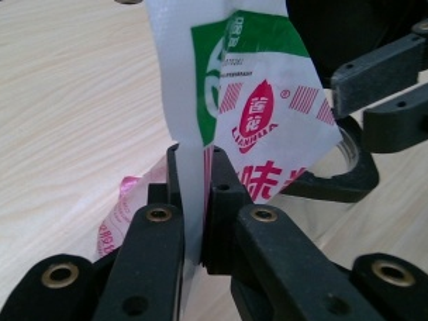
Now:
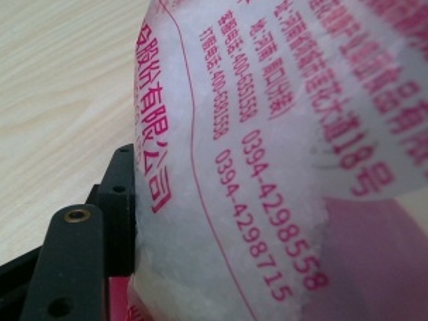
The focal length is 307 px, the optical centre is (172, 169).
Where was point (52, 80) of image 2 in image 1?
[52, 175]
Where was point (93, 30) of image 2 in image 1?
[83, 134]
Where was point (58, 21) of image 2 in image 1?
[56, 123]
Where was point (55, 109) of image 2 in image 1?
[55, 199]
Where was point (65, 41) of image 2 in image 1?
[61, 141]
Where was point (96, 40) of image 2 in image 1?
[85, 143]
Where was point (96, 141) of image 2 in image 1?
[85, 227]
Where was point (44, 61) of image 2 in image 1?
[45, 157]
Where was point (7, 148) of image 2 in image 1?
[19, 229]
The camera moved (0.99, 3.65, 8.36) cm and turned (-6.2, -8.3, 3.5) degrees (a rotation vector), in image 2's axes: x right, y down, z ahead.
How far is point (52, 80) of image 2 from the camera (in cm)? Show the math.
In image 1: (52, 175)
Lens distortion: small
Corrected for the turn = (52, 175) rotated by (6.2, 8.3, -3.5) degrees = (100, 148)
Disparity in y = 148 - 80 = 68 px
Pixels from centre = 148 - 169 = -21 px
Depth = (focal length · move down - pixels from centre · move ahead) / disparity = (307 · 3.65 - (-21) · 8.36) / 68 = (1120.55 - (-175.56)) / 68 = 1296.11 / 68 = 19.1 cm
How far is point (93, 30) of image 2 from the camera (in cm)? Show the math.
In image 1: (83, 134)
Lens distortion: small
Corrected for the turn = (83, 134) rotated by (6.2, 8.3, -3.5) degrees = (126, 106)
Disparity in y = 106 - 30 = 76 px
Pixels from centre = 106 - 169 = -63 px
Depth = (focal length · move down - pixels from centre · move ahead) / disparity = (307 · 3.65 - (-63) · 8.36) / 76 = (1120.55 - (-526.68)) / 76 = 1647.23 / 76 = 21.7 cm
